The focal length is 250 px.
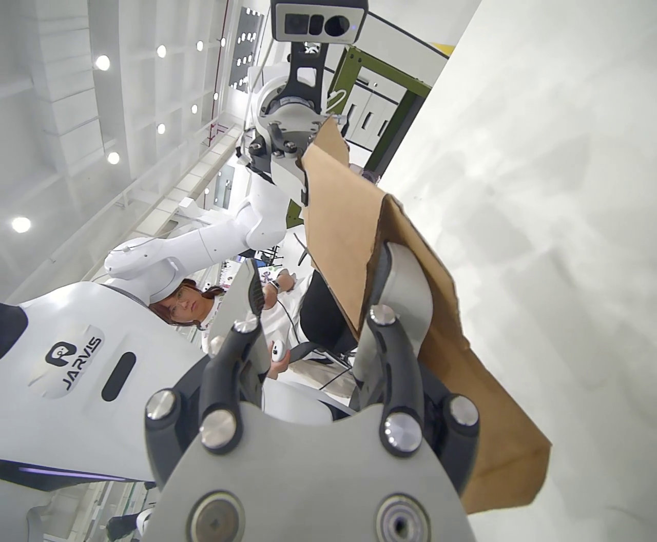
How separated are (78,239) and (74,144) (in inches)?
62.68

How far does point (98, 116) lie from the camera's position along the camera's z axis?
13.060 feet

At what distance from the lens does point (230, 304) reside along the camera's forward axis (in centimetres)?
9.3

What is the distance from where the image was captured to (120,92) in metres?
4.00

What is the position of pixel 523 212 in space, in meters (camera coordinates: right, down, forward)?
(0.214, -0.047, 0.246)

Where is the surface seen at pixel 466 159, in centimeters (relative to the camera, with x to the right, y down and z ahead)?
(21.5, -14.4, 35.0)

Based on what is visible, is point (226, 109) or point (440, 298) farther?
point (226, 109)

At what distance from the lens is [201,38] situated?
5299mm

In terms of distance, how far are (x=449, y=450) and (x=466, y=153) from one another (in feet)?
1.32

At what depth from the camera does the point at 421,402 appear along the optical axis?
64 mm

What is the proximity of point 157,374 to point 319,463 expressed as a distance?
0.43 meters

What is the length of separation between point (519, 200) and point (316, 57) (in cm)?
25.5

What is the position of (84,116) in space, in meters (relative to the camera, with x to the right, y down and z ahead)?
(-3.899, -2.319, 3.727)

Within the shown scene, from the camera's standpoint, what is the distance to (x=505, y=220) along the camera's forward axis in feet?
0.87

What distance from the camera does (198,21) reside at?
16.403ft

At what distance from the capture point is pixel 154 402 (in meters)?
0.07

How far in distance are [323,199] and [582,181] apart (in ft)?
0.78

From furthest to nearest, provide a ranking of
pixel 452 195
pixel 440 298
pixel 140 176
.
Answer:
pixel 140 176
pixel 452 195
pixel 440 298

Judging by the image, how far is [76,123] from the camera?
3.64 m

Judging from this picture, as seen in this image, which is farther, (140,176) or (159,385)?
(140,176)

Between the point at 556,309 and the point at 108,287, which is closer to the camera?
the point at 556,309

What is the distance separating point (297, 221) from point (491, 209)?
0.84 metres

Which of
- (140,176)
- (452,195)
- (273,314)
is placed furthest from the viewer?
(140,176)
